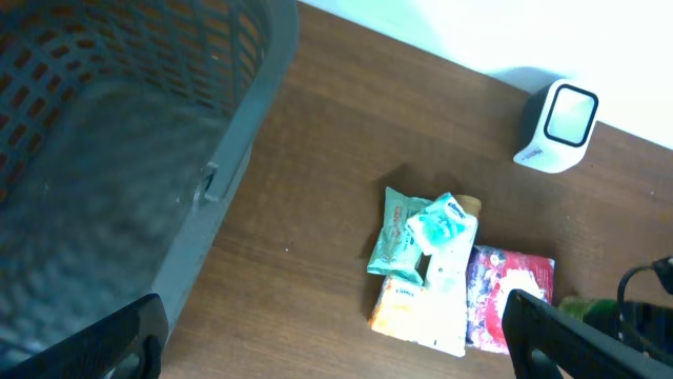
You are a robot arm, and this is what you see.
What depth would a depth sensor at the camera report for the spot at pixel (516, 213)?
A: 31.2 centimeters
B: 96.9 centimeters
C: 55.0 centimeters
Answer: C
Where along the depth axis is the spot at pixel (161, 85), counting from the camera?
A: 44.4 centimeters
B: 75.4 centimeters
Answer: A
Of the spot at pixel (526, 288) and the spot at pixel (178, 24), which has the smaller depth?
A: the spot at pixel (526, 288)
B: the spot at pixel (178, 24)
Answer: B
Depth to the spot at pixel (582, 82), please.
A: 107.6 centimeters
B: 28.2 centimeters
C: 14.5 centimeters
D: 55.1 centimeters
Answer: D
